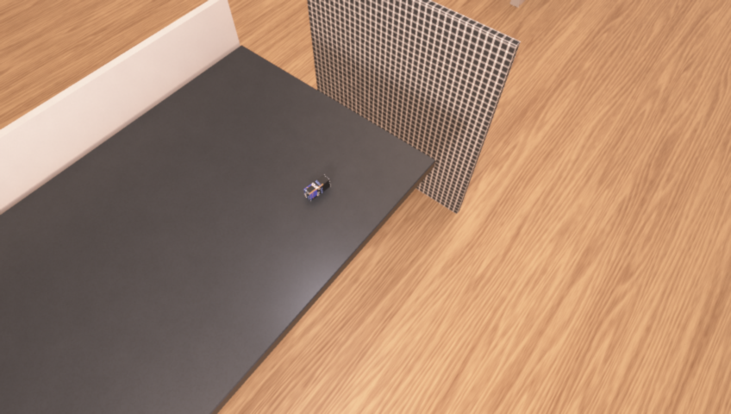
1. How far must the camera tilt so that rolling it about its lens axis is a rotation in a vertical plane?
58 deg
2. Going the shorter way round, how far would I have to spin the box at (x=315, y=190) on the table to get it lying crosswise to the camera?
43 deg
